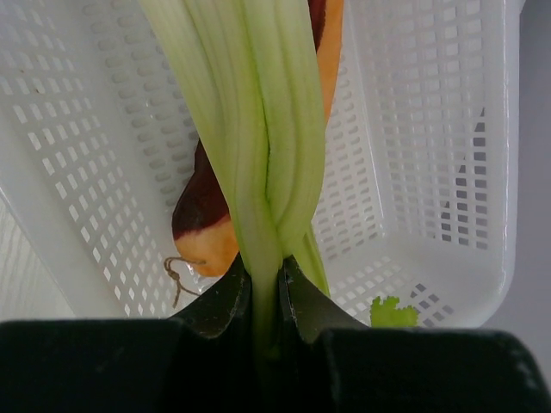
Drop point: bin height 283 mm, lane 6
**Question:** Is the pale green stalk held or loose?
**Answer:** It is held between the dark gripper fingers.

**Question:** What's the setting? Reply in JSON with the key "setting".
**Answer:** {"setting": "inside a white plastic basket with slotted sides"}

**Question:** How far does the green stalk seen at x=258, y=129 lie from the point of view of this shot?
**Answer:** ~4.6 in.

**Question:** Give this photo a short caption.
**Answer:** Gripper holding a green stalk over a white basket

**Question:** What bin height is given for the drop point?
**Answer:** The bin height given is 283 mm.

